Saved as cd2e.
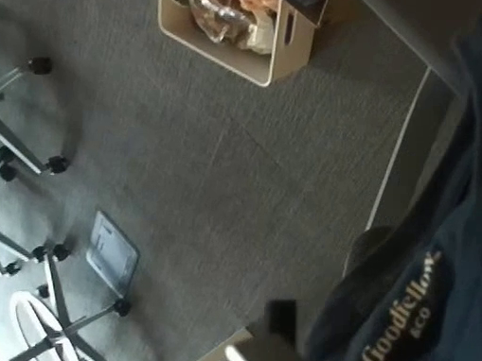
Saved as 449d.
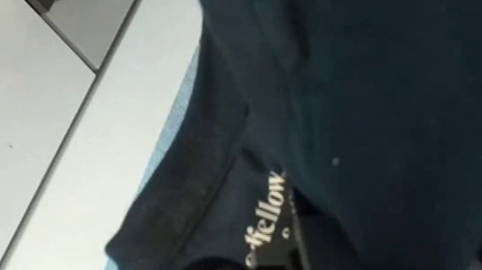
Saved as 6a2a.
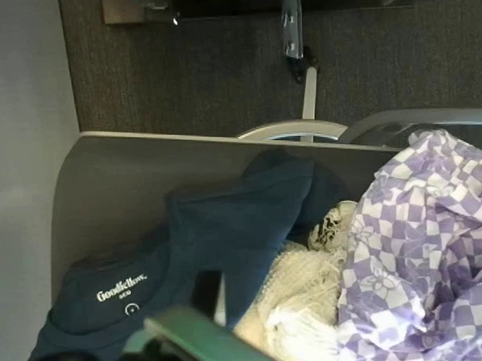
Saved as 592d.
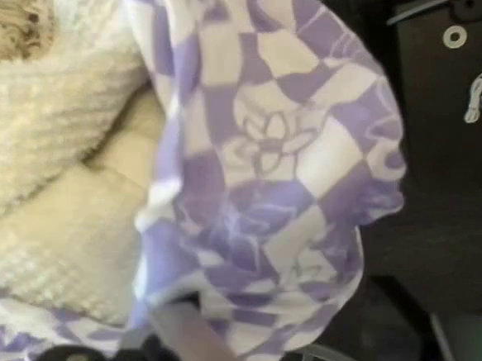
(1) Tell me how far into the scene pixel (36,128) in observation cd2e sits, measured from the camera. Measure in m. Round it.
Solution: 2.9m
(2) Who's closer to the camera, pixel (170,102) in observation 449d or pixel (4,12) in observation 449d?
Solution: Pixel (4,12) in observation 449d
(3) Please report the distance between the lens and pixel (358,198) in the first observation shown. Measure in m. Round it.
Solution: 1.8m
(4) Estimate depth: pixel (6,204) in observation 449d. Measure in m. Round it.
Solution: 0.6m
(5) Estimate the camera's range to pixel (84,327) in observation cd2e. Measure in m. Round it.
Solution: 3.3m
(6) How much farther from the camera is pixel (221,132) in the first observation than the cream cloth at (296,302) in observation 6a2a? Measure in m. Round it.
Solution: 1.7m
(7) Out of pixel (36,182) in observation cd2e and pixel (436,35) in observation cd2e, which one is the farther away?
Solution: Pixel (36,182) in observation cd2e
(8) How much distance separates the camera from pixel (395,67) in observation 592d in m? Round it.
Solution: 0.6m
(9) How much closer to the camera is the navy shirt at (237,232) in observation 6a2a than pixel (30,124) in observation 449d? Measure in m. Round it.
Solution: 0.2m
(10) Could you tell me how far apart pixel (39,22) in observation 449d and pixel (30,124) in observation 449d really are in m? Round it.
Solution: 0.1m
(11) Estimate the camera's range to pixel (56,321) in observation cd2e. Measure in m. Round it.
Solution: 3.1m
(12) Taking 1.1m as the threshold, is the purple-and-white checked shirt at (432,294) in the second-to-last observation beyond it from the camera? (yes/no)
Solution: No
